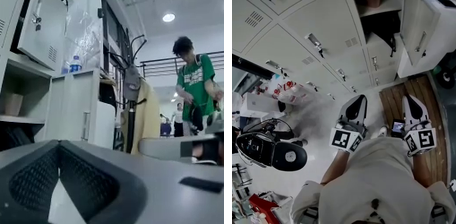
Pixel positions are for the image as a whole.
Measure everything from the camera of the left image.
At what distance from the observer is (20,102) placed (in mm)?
495

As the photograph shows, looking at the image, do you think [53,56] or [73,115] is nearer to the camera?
[73,115]

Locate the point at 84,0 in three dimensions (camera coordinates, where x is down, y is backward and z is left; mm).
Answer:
(-1715, -1658, 282)

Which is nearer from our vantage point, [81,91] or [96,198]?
[96,198]

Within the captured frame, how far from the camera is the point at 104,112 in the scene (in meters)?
0.83

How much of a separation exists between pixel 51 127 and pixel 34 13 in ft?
1.58

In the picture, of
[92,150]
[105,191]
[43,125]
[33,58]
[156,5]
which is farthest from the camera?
[156,5]

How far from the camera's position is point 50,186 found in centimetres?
9.8

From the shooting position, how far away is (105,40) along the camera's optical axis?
10.254 ft

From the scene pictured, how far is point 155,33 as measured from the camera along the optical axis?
5.88 m

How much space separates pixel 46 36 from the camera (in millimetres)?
460

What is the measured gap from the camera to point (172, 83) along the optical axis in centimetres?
611.7

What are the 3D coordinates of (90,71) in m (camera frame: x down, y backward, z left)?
(-0.139, -0.456, 0.070)

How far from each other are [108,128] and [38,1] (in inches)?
31.47

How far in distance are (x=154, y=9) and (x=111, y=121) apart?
5.32m

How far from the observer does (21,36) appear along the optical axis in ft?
1.08

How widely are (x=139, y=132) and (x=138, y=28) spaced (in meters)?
5.79

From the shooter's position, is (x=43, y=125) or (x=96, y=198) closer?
(x=96, y=198)

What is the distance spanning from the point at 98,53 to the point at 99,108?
501 millimetres

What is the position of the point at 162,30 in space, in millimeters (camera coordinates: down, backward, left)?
(-3338, -5626, -2485)

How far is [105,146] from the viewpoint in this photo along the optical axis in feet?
2.90

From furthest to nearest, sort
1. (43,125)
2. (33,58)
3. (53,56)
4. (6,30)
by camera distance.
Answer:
(43,125) > (53,56) > (33,58) > (6,30)

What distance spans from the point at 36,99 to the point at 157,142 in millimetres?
649
